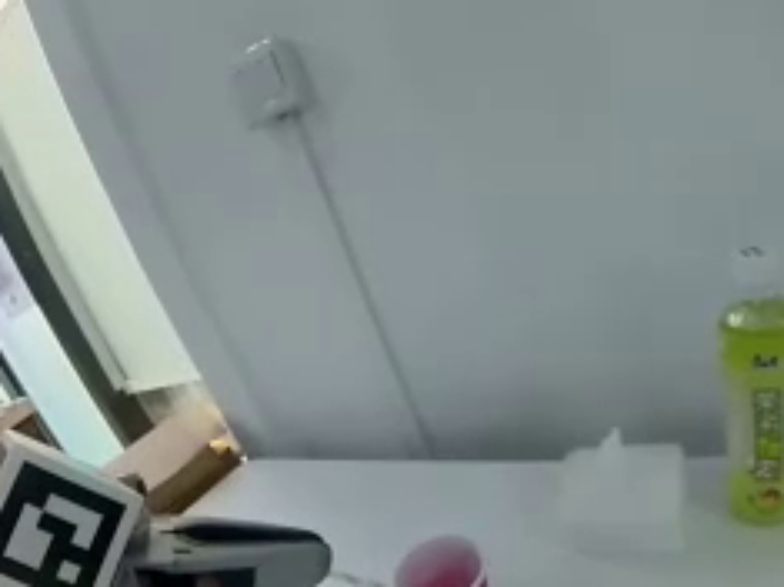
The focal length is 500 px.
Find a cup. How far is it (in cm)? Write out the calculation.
Location: (445, 568)
Edges: (395, 575), (485, 575)
Size in the image = 485 - 395 = 90 px
Actual size: about 6.7 cm
Distance = focal length * actual size / size in the image = 500 * 6.7 / 90 = 37.2 cm
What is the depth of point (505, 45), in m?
0.449
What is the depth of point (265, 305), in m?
0.730
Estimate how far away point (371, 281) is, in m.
0.641
